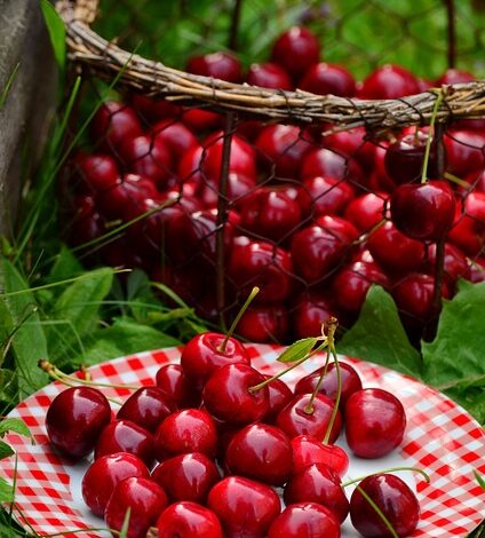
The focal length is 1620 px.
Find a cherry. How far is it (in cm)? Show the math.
Location: (77, 420)
Edge pixels: (61, 451), (94, 388)
Size in pixels = √((94 - 61)² + (451 - 388)²) = 71 px
Actual size ≈ 2.5 cm
Depth = focal length · actual size / size in pixels = 1620 · 2.5 / 71 = 57.0 cm
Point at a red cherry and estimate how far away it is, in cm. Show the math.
Location: (332, 382)
Edge pixels: (295, 385), (360, 381)
Size in pixels = √((360 - 295)² + (385 - 381)²) = 65 px
Actual size ≈ 2.4 cm
Depth = focal length · actual size / size in pixels = 1620 · 2.4 / 65 = 59.8 cm
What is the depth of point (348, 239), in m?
0.664
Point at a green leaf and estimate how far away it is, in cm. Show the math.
Location: (381, 335)
Edge pixels: (363, 306), (415, 377)
Size in pixels = √((415 - 363)² + (377 - 306)²) = 88 px
Actual size ≈ 3.6 cm
Depth = focal length · actual size / size in pixels = 1620 · 3.6 / 88 = 66.3 cm
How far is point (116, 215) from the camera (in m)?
0.694
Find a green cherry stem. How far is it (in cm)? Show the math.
Location: (430, 136)
Edge pixels: (421, 182), (440, 89)
Size in pixels = √((440 - 421)² + (182 - 89)²) = 95 px
Actual size ≈ 3.6 cm
Depth = focal length · actual size / size in pixels = 1620 · 3.6 / 95 = 61.4 cm
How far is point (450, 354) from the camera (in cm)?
64.8
